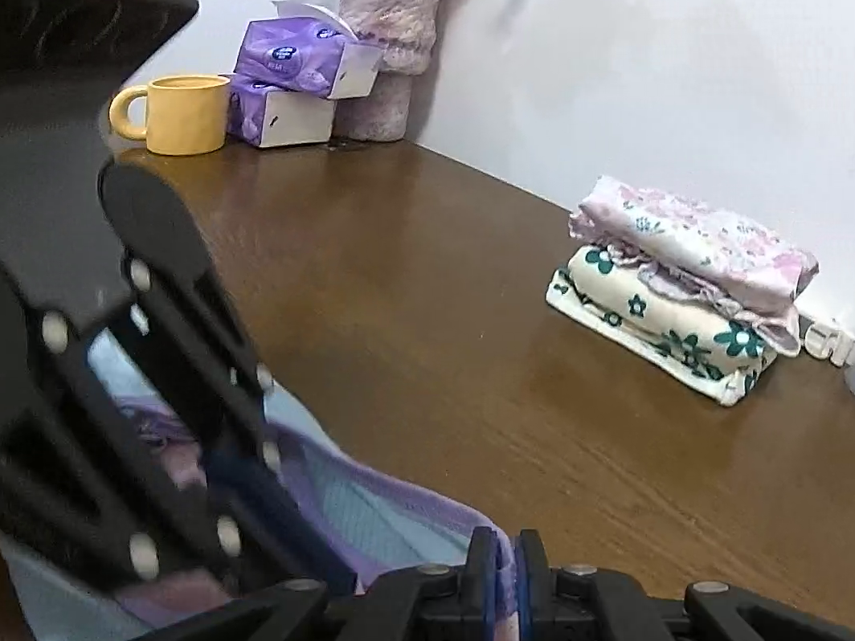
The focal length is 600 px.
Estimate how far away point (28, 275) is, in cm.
9.9
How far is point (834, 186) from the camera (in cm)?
47.4
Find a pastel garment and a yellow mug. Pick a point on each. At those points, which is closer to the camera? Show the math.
Pastel garment: pixel (705, 351), depth: about 37.8 cm
Yellow mug: pixel (183, 104), depth: about 50.8 cm
Depths: 37.8 < 50.8
Closer: pastel garment
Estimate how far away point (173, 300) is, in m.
0.152
